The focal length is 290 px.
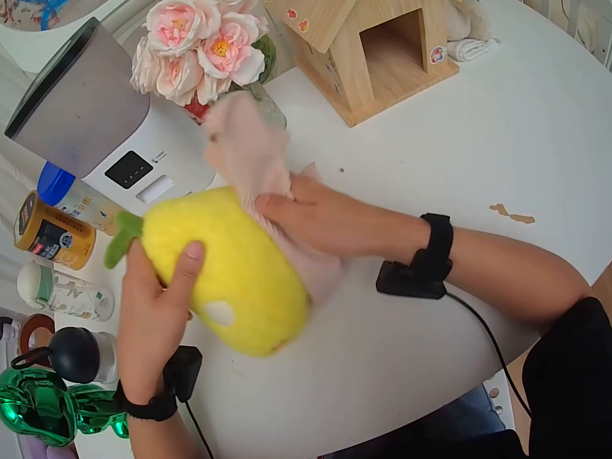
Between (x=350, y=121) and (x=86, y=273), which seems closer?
(x=350, y=121)

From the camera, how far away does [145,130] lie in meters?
0.33

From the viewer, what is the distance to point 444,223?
22.3 cm

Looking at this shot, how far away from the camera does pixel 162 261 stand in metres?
0.23

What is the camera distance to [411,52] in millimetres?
479

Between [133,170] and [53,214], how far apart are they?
0.26m

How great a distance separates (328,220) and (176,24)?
26.3 cm

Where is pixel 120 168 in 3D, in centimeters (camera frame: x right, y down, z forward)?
(-26.6, -8.8, 35.4)

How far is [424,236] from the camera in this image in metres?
0.22

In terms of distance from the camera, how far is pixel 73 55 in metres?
0.20

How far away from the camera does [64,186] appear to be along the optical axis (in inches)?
13.99

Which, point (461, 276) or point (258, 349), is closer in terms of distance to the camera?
point (461, 276)

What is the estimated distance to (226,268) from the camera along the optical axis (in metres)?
0.24

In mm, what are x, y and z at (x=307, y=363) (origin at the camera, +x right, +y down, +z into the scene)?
(5, 159, 322)

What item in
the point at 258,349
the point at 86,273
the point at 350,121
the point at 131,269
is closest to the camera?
the point at 131,269

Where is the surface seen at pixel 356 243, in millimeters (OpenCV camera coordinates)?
(41, 11, 235)

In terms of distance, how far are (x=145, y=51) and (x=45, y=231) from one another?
0.41 meters

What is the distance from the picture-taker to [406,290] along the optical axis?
268 mm

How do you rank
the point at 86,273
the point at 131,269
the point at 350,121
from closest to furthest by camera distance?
the point at 131,269 → the point at 350,121 → the point at 86,273

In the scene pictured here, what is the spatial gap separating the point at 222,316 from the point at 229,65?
0.845 ft

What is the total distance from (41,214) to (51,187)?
0.10 meters

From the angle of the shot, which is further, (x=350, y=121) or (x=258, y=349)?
(x=350, y=121)

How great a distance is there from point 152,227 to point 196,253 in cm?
4.7
